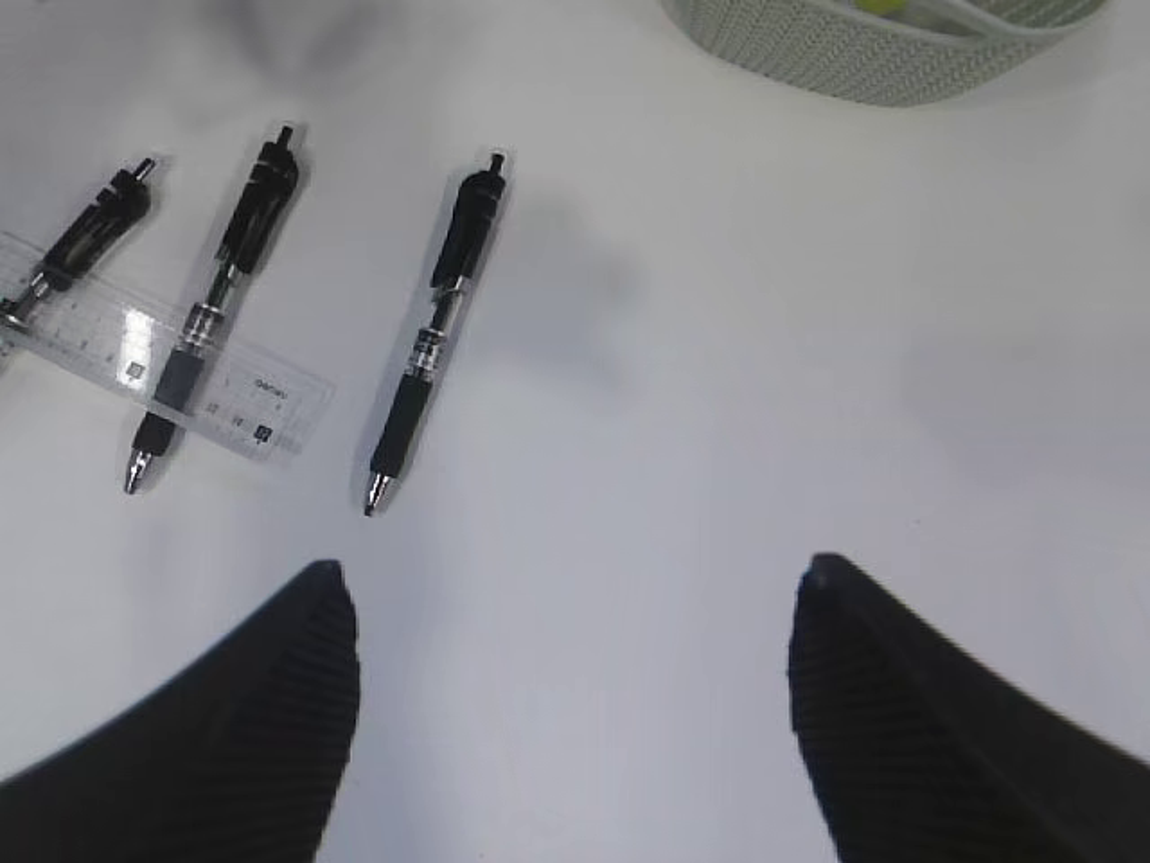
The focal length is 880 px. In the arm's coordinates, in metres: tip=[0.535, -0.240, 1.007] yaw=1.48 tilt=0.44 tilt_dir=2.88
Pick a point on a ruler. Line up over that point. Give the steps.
Ruler: at (257, 405)
Spot straight below the gripper: (511, 469)
Error right in the image ≈ -0.094 m
Error up in the image ≈ 0.025 m
Image right, in the arm's axes = (cos(yaw), sin(yaw)) = (cos(1.48), sin(1.48)) = (0.091, 0.996)
Image up, in the arm's axes = (-sin(yaw), cos(yaw)) = (-0.996, 0.091)
Move = error right × image right + error up × image up = -0.094 × (0.091, 0.996) + 0.025 × (-0.996, 0.091) = (-0.033, -0.091) m
Target = tip + move = (0.535, -0.240) + (-0.033, -0.091) = (0.502, -0.331) m
Distance to move = √((-0.033)² + (-0.091)²) = 0.097 m
Lined up before the move (within 0.02 m)? 0.097 ≥ 0.02, so no
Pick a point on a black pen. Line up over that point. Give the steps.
Black pen: at (480, 193)
Spot straight below the gripper: (511, 469)
Error right in the image ≈ -0.012 m
Error up in the image ≈ 0.106 m
Image right, in the arm's axes = (cos(yaw), sin(yaw)) = (cos(1.48), sin(1.48)) = (0.091, 0.996)
Image up, in the arm's axes = (-sin(yaw), cos(yaw)) = (-0.996, 0.091)
Move = error right × image right + error up × image up = -0.012 × (0.091, 0.996) + 0.106 × (-0.996, 0.091) = (-0.107, -0.002) m
Target = tip + move = (0.535, -0.240) + (-0.107, -0.002) = (0.428, -0.242) m
Distance to move = √((-0.107)² + (-0.002)²) = 0.107 m
Lined up before the move (within 0.02 m)? 0.107 ≥ 0.02, so no
